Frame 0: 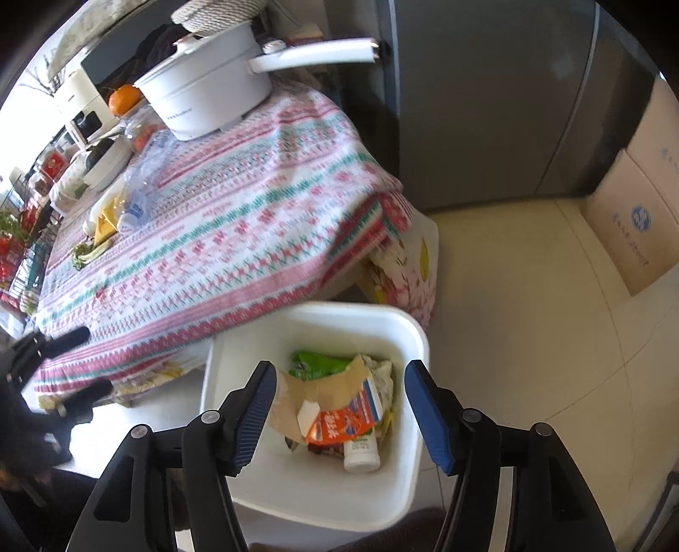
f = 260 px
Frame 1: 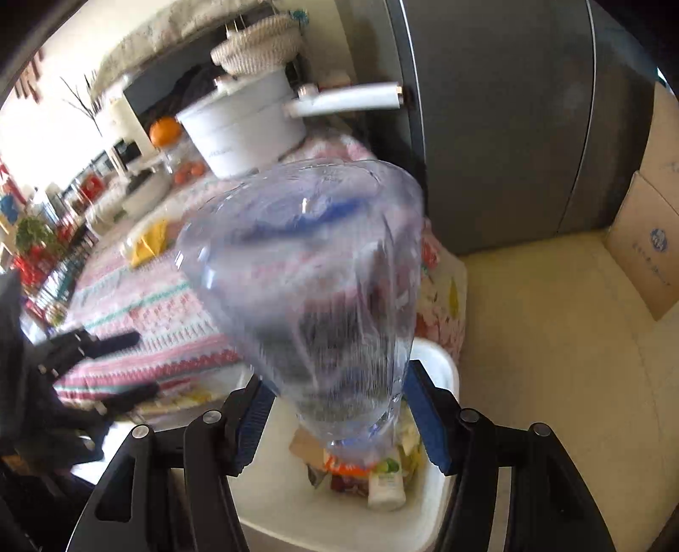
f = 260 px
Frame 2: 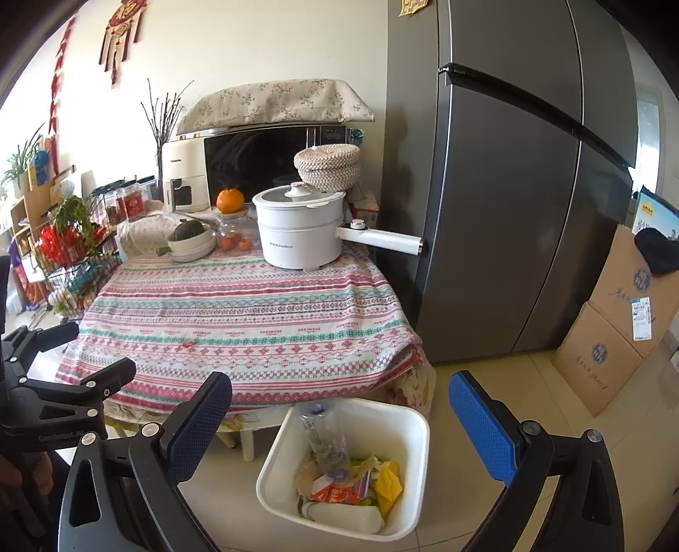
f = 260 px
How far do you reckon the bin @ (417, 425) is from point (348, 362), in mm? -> About 156mm
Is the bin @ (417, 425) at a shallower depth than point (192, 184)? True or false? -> True
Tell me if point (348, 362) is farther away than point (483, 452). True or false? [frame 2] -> True
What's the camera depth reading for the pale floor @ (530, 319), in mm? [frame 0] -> About 459mm
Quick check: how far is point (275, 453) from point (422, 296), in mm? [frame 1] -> About 295mm
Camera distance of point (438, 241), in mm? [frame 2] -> About 523mm
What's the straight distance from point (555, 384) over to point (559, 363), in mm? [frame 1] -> About 49mm
